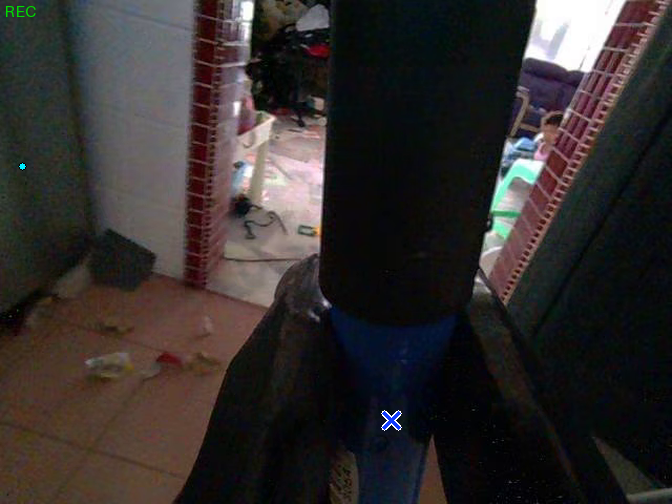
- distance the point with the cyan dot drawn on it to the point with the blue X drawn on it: 113.1 centimeters
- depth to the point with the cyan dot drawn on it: 93.2 centimeters
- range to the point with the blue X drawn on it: 7.3 centimeters
